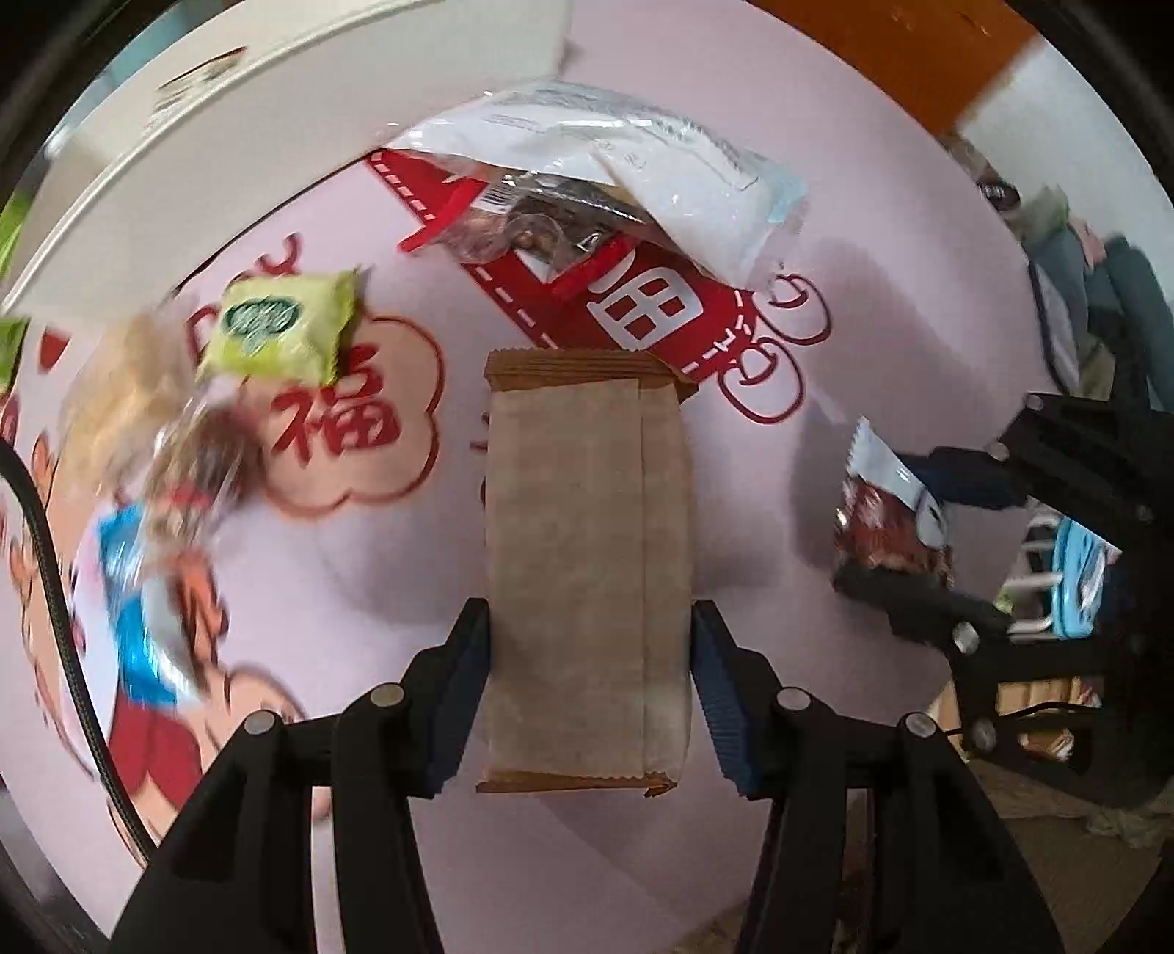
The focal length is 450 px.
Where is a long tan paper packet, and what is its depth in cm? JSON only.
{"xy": [588, 514], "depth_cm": 11.5}
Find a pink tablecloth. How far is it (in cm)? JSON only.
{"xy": [661, 867], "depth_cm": 13.0}
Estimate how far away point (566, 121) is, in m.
0.110
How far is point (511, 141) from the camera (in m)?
0.115
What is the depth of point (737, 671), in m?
0.087
